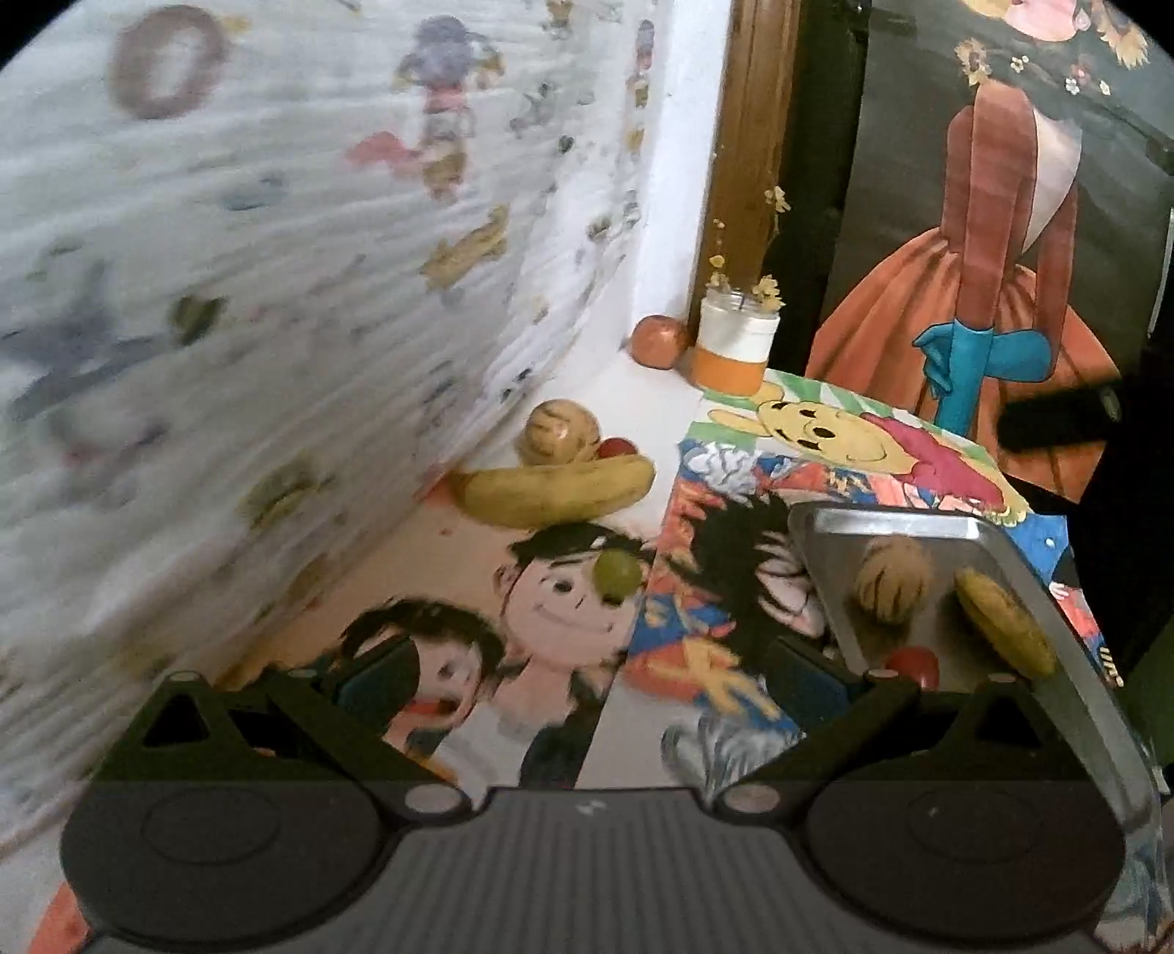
- Of the orange-red fruit at <659, 342> and the yellow banana, which lies nearer to the camera?
= yellow banana
- Is it the small red fruit at <618, 446> or the printed white cloth that's closer to the camera?
= printed white cloth
- The striped tan fruit at <558, 435> is how far from the camera? Measure in cm.
= 35.1
- The green grape width? Measure in cm.
= 2.6
- Find which of the dark painted panel and the green grape lies farther from the camera.
= dark painted panel
- how far the small red fruit at <618, 446> from the dark painted panel at <990, 243>
Measure in cm.
= 70.6
